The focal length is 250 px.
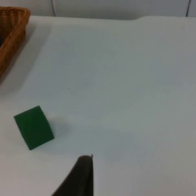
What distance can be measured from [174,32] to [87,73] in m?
0.270

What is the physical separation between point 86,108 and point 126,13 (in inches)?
14.75

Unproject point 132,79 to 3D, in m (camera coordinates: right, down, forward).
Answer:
(0.078, -0.042, 0.563)

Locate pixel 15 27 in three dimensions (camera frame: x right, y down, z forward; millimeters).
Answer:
(-199, -170, 617)

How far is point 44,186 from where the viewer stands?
40.9 centimetres

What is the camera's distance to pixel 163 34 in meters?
0.668

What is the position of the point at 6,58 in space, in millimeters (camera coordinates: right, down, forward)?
(-216, -94, 602)

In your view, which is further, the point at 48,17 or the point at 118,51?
the point at 48,17

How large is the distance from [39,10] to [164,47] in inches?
16.32

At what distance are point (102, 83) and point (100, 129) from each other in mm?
125

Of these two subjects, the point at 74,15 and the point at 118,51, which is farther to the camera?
the point at 74,15

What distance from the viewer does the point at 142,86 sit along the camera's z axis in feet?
1.793

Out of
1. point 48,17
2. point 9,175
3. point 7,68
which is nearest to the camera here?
point 9,175

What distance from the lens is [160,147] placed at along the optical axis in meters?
0.440

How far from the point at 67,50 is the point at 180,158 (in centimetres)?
39.1

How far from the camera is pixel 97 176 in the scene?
41.2 centimetres

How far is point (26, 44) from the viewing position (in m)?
0.683

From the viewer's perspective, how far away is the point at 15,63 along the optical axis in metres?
0.630

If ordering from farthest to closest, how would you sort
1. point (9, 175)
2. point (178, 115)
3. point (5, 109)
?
point (5, 109) > point (178, 115) > point (9, 175)

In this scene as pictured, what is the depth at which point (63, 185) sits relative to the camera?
0.089 meters

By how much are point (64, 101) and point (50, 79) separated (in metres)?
0.081

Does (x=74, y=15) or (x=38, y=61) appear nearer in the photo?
(x=38, y=61)

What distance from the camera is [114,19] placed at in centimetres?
73.5
